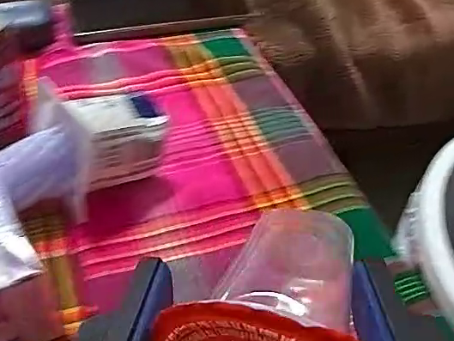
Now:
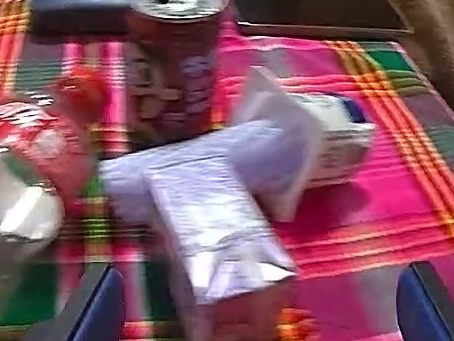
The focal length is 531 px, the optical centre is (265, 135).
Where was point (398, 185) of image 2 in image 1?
[210, 174]
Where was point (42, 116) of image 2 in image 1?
out of view
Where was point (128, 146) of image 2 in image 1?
out of view
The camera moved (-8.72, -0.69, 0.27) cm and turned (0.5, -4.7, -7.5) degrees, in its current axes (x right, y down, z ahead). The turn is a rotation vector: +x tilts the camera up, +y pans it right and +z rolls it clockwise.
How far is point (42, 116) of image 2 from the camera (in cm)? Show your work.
Match in image 1: out of view, so can't triangulate
Depth ≈ 21.7 cm
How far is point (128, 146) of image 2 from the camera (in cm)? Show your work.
Match in image 1: out of view, so can't triangulate
Depth ≈ 29.3 cm
